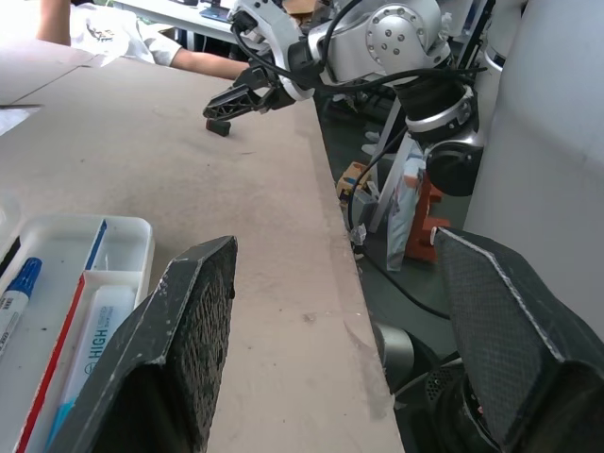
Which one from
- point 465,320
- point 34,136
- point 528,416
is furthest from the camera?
point 34,136

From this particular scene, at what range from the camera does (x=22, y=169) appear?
1.079ft

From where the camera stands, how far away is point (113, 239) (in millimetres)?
285

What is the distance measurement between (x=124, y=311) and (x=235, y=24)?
26.7 cm

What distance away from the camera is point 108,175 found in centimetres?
35.2

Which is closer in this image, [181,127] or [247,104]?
[247,104]

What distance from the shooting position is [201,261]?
76 mm

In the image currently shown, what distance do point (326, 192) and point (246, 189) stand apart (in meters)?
0.089

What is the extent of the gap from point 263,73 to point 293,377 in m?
0.273

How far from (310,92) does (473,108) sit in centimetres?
14.9

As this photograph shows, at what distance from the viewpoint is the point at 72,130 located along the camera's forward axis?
15.82 inches

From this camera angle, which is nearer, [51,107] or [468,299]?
[468,299]

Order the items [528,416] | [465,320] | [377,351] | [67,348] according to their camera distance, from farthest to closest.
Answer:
1. [377,351]
2. [67,348]
3. [465,320]
4. [528,416]

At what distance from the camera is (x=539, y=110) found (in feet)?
0.590

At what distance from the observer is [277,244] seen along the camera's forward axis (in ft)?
1.069

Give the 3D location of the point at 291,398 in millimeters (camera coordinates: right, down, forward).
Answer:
(-6, 100, 216)

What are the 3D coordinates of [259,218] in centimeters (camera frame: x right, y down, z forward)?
(-4.0, -0.9, 35.0)

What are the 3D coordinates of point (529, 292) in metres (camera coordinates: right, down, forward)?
(0.041, 0.012, 0.066)

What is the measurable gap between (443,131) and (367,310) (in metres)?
0.180

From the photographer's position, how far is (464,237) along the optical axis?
0.088 meters

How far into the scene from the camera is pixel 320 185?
0.425 metres

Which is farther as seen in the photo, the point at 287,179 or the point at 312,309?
the point at 287,179

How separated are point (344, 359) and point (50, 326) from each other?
18.2 centimetres
